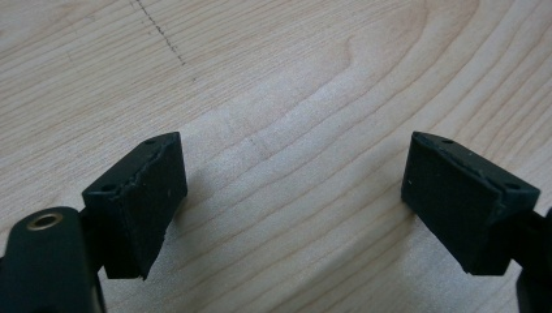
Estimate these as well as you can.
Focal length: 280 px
Depth of the surface at column 240, row 52 from the viewer in m? -> 0.131
Is the surface at column 139, row 175 nearer to the camera than the surface at column 233, row 60, or the other way round? -> surface at column 139, row 175
Say which is nearer to the lens: the surface at column 263, row 282 or the surface at column 414, row 64. -> surface at column 263, row 282
